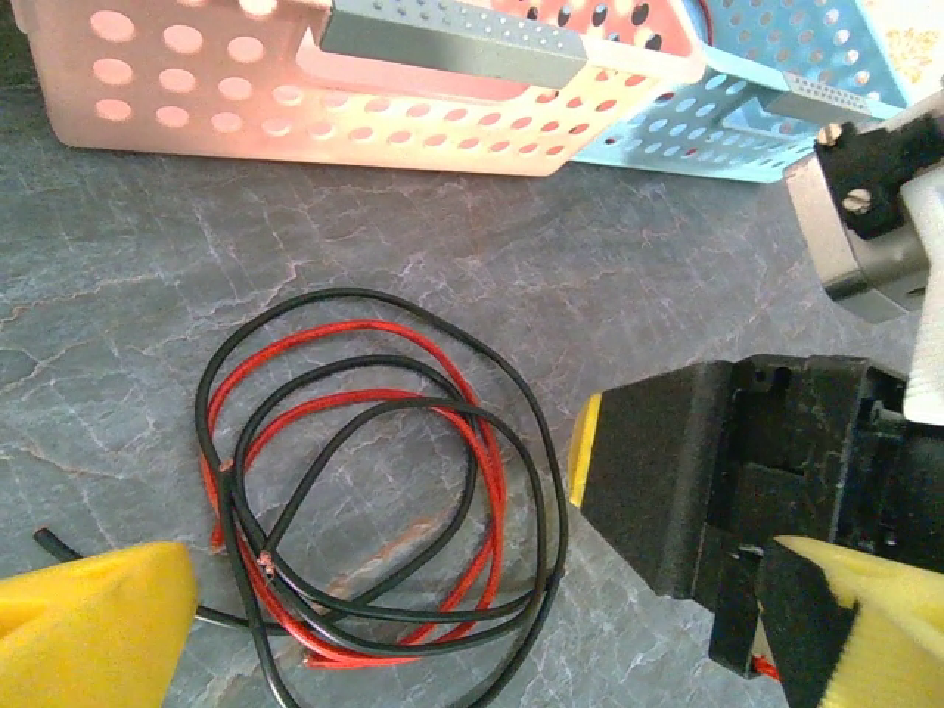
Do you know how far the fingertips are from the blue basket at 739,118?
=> Around 259mm, I'd say.
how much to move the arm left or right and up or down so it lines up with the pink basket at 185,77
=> Move 77mm left and 72mm up to align with the pink basket at 185,77.
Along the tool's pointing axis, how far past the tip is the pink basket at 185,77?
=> Around 98mm to go.
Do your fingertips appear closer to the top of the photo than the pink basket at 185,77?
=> No.
